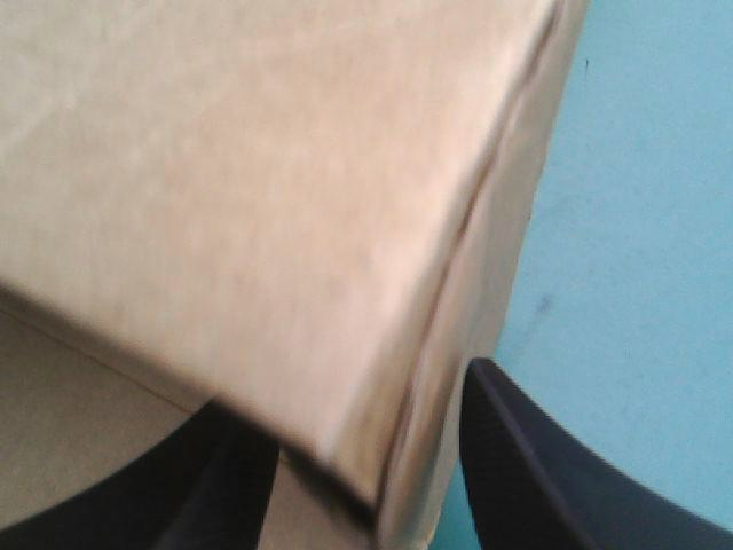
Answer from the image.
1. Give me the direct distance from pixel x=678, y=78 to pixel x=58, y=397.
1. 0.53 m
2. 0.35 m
2
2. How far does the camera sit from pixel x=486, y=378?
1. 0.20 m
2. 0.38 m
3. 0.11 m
3
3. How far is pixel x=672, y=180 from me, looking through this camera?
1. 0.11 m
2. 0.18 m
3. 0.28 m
3
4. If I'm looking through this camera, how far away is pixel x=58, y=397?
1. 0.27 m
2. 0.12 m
1
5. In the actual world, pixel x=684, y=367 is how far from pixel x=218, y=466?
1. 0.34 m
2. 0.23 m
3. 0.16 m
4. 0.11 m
2
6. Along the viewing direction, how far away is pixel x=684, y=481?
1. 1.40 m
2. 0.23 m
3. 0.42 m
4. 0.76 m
2
